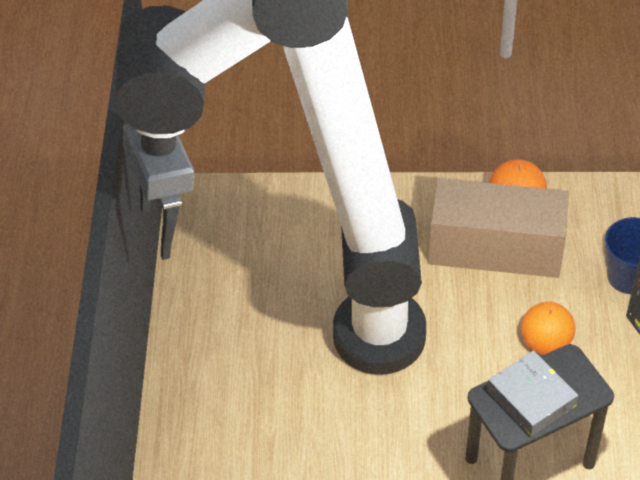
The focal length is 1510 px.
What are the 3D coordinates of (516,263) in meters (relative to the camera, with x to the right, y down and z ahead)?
(0.277, 0.033, 2.123)

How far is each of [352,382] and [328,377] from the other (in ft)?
0.110

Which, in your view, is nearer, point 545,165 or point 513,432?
point 513,432

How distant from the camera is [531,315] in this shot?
2.022 m

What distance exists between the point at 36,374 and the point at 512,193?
124.8cm

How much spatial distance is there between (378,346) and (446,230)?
0.195m

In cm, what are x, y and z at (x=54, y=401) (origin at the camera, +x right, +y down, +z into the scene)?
(-51.9, 31.6, 294.1)

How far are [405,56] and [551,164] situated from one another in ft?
1.518

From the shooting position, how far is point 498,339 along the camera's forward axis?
81.53 inches

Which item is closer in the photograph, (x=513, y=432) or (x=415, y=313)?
(x=513, y=432)

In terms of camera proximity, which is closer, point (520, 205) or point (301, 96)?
point (301, 96)

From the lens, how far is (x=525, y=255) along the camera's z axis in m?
2.107

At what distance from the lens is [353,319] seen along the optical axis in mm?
2029

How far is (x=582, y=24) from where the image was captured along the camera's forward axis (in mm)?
3579

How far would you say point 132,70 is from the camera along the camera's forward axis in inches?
63.70

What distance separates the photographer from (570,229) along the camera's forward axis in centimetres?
219.1

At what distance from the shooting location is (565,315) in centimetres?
201.7

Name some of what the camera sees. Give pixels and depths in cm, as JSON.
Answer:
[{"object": "box", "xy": [532, 393], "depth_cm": 179.8}]
